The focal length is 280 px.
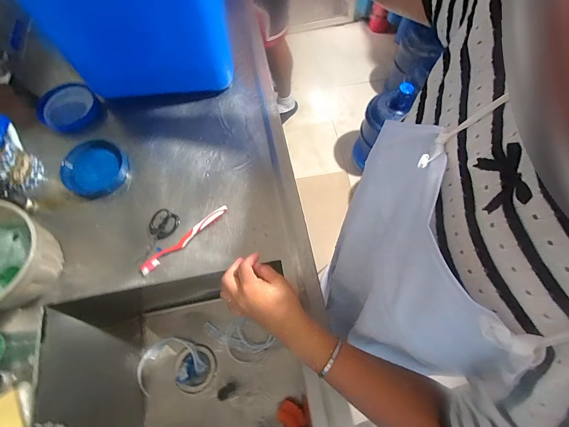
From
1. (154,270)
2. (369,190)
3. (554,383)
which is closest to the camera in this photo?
(554,383)

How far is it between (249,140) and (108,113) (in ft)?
1.065

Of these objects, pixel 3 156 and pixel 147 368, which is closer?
pixel 3 156

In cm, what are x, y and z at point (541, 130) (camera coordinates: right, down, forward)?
(15.0, -4.8, 16.6)

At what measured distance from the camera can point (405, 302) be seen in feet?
0.776

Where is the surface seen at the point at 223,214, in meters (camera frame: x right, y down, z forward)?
(-0.118, 0.001, 0.553)

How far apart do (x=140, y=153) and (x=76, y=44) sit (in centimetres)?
20.8

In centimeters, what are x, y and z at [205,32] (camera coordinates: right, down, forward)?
(-15.3, -35.0, 54.7)

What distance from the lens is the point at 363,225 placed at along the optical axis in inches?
13.13

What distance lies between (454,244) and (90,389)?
2.924ft

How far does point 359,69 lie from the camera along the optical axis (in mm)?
1878

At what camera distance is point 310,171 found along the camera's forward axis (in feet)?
5.153

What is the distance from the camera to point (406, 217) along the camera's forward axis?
25.6 centimetres

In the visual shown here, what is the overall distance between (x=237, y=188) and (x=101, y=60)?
0.349 meters

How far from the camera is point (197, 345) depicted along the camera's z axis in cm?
80.6

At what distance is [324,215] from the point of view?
1515 millimetres

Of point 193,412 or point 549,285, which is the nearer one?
point 549,285

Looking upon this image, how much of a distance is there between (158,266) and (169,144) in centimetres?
26.5

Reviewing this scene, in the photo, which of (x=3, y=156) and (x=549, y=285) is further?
(x=3, y=156)

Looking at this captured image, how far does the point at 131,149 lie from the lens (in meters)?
0.604

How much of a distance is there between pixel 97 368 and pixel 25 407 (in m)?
0.329

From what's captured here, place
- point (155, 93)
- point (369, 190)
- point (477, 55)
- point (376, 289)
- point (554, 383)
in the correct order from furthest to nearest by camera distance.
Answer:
point (155, 93), point (369, 190), point (376, 289), point (477, 55), point (554, 383)

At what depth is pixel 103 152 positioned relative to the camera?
0.591 m
